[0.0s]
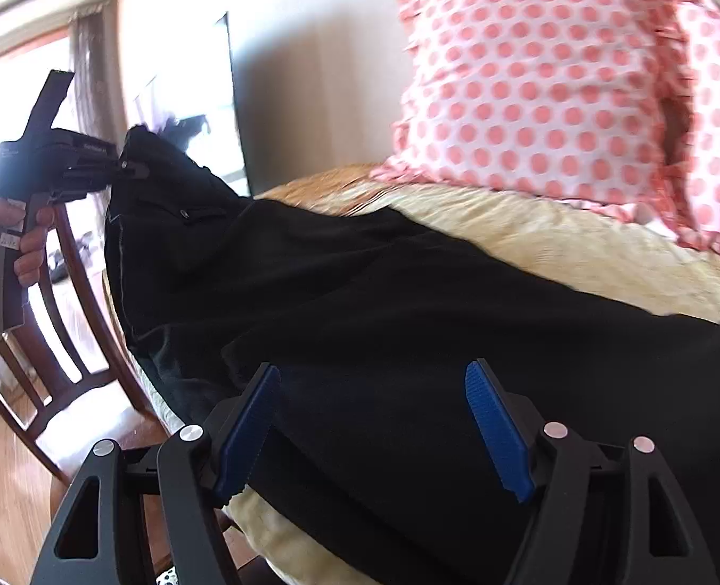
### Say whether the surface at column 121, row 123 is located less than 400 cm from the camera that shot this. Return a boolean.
true

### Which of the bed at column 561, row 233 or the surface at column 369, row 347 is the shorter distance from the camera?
the surface at column 369, row 347

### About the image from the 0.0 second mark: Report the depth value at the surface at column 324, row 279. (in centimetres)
24.1 cm

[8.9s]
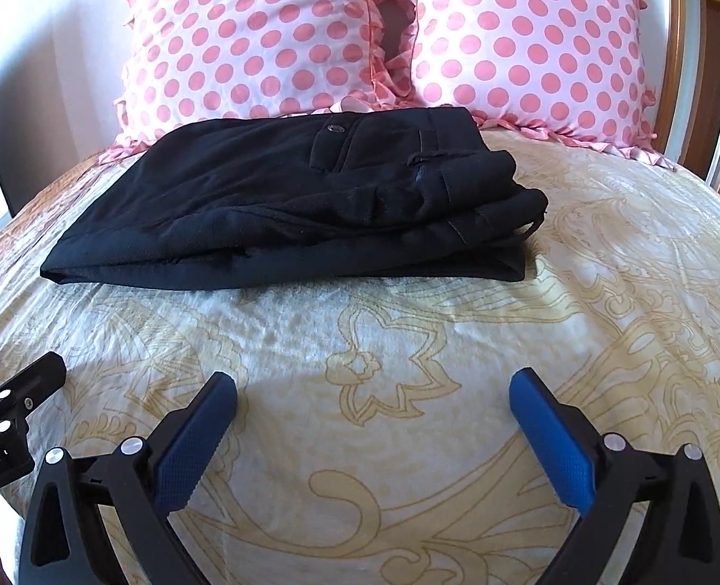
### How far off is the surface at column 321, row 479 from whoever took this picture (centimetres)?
9.1 cm

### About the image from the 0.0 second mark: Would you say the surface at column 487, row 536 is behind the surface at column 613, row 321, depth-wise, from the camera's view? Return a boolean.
false

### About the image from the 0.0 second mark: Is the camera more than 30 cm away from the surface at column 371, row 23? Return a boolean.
true

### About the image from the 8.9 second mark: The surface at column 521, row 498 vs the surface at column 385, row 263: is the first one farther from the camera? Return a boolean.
false

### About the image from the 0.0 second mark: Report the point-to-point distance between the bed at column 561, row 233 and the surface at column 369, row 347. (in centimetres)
24.9 cm

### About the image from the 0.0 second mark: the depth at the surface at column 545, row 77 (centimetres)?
32.6 cm

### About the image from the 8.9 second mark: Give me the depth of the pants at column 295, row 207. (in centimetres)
13.3 cm

